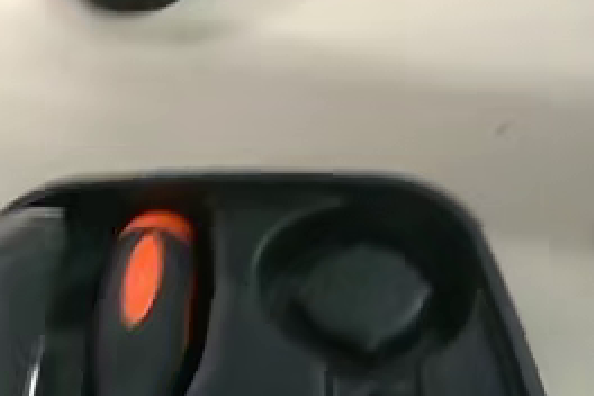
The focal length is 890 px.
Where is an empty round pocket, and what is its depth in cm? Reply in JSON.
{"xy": [356, 286], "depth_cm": 23.8}
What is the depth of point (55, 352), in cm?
22.9
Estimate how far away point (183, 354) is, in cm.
22.4
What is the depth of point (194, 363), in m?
0.224
